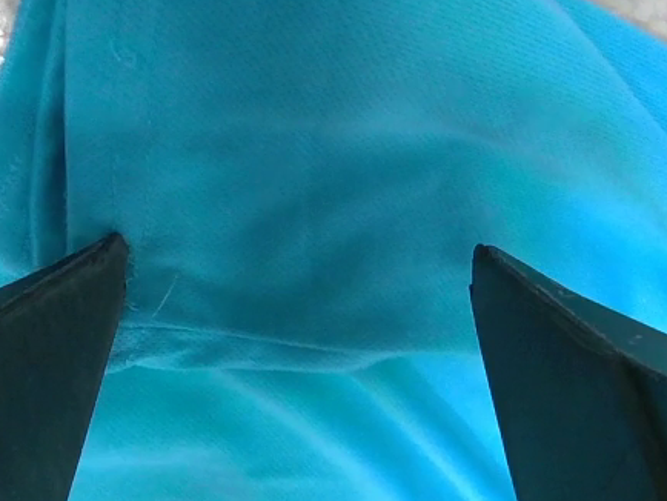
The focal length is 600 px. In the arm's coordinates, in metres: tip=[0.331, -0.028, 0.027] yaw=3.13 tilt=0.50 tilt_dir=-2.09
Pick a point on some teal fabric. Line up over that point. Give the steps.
Teal fabric: at (266, 79)
Going straight down, the gripper lands at: (283, 221)
Offset right in the picture ≈ -0.003 m
Offset up in the picture ≈ 0.040 m
Picture right, in the arm's axes = (cos(yaw), sin(yaw)) = (cos(3.13), sin(3.13)) = (-1.000, 0.012)
Picture up, in the arm's axes = (-sin(yaw), cos(yaw)) = (-0.012, -1.000)
Move = offset right × picture right + offset up × picture up = -0.003 × (-1.000, 0.012) + 0.040 × (-0.012, -1.000) = (0.003, -0.040) m
Goal = tip + move = (0.331, -0.028) + (0.003, -0.040) = (0.334, -0.068) m
Distance to move = √(0.003² + (-0.040)²) = 0.040 m
Lined up already (within 0.02 m)? 0.040 ≥ 0.02, so no
